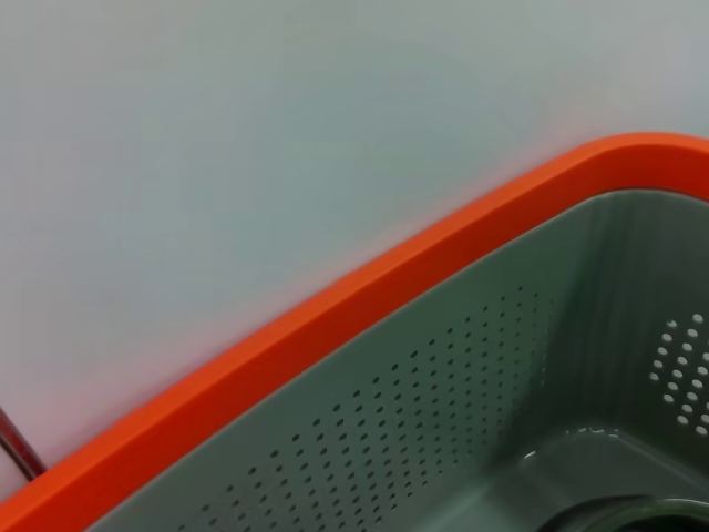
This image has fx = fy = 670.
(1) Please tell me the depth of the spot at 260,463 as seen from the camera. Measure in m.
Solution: 0.250
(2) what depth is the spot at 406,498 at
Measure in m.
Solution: 0.338
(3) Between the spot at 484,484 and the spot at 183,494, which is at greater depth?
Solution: spot at 484,484
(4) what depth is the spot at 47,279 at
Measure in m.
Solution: 0.175
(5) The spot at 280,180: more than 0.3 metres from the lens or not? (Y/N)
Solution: N
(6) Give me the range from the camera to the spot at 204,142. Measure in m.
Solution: 0.180
